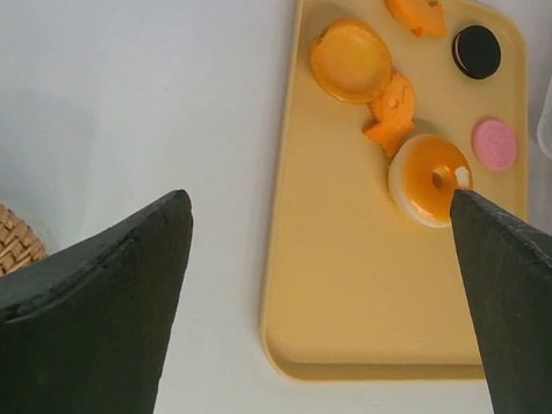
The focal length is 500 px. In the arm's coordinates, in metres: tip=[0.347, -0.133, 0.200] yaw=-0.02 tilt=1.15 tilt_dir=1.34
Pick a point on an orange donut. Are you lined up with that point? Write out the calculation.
Orange donut: at (428, 169)
Spot straight below the gripper: (196, 230)
Gap right in the image: about 0.159 m
Gap up in the image: about 0.045 m
Image right, in the arm's axes = (cos(yaw), sin(yaw)) = (cos(-0.02), sin(-0.02)) = (1.000, -0.020)
Image up, in the arm's axes = (-sin(yaw), cos(yaw)) = (0.020, 1.000)
Move = gap right * image right + gap up * image up = 0.159 * (1.000, -0.020) + 0.045 * (0.020, 1.000) = (0.160, 0.042) m
Target = tip + move = (0.347, -0.133) + (0.160, 0.042) = (0.507, -0.091) m
Distance to move = sqrt(0.160^2 + 0.042^2) = 0.165 m
Lined up (within 0.02 m)? 0.165 >= 0.02, so no
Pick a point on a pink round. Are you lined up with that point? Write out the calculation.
Pink round: at (493, 138)
Spot straight below the gripper: (196, 230)
Gap right in the image: about 0.244 m
Gap up in the image: about 0.081 m
Image right, in the arm's axes = (cos(yaw), sin(yaw)) = (cos(-0.02), sin(-0.02)) = (1.000, -0.020)
Image up, in the arm's axes = (-sin(yaw), cos(yaw)) = (0.020, 1.000)
Move = gap right * image right + gap up * image up = 0.244 * (1.000, -0.020) + 0.081 * (0.020, 1.000) = (0.246, 0.076) m
Target = tip + move = (0.347, -0.133) + (0.246, 0.076) = (0.593, -0.057) m
Distance to move = sqrt(0.246^2 + 0.076^2) = 0.257 m
Lined up (within 0.02 m)? 0.257 >= 0.02, so no
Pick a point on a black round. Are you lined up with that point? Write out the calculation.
Black round: at (477, 43)
Spot straight below the gripper: (196, 230)
Gap right in the image: about 0.228 m
Gap up in the image: about 0.163 m
Image right, in the arm's axes = (cos(yaw), sin(yaw)) = (cos(-0.02), sin(-0.02)) = (1.000, -0.020)
Image up, in the arm's axes = (-sin(yaw), cos(yaw)) = (0.020, 1.000)
Move = gap right * image right + gap up * image up = 0.228 * (1.000, -0.020) + 0.163 * (0.020, 1.000) = (0.231, 0.158) m
Target = tip + move = (0.347, -0.133) + (0.231, 0.158) = (0.578, 0.025) m
Distance to move = sqrt(0.231^2 + 0.158^2) = 0.280 m
Lined up (within 0.02 m)? 0.280 >= 0.02, so no
